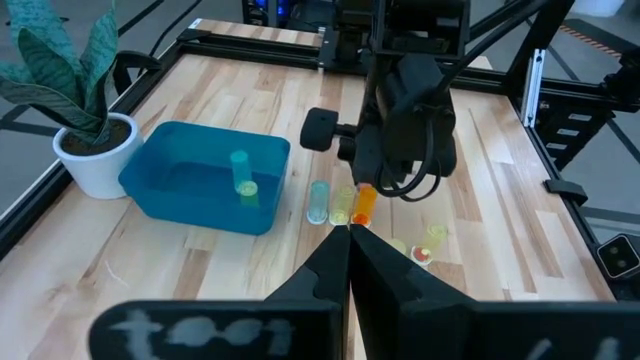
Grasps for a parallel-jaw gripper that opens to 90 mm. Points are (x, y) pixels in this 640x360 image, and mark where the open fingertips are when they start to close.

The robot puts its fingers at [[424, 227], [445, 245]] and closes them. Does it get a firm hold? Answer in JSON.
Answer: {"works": true}

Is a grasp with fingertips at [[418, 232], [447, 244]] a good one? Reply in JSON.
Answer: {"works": true}

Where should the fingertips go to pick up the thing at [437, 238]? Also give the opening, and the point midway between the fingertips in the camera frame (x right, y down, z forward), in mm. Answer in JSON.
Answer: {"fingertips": [[418, 230], [448, 241]], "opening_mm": 41, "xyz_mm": [147, 70, 428]}

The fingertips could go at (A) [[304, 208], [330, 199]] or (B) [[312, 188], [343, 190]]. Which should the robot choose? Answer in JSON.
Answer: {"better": "A", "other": "slips"}

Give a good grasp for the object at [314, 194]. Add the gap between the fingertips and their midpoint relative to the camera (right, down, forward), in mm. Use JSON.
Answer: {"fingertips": [[293, 202], [341, 203]], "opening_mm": 61, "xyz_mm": [-5, 26, 414]}

